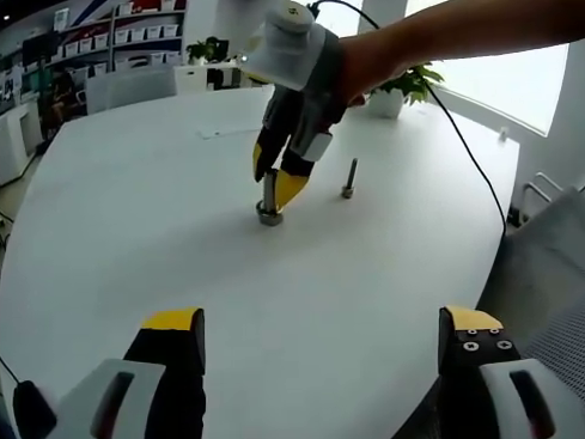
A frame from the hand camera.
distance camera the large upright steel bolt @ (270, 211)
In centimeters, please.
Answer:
approximately 30 centimeters
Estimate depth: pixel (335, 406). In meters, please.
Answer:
approximately 0.15 meters
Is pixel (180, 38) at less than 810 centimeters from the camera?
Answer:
yes
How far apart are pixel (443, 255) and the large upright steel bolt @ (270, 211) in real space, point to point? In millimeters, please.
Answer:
approximately 229 millimeters
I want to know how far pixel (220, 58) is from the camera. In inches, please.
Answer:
approximately 129 inches
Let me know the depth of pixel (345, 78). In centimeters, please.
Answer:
approximately 20 centimeters
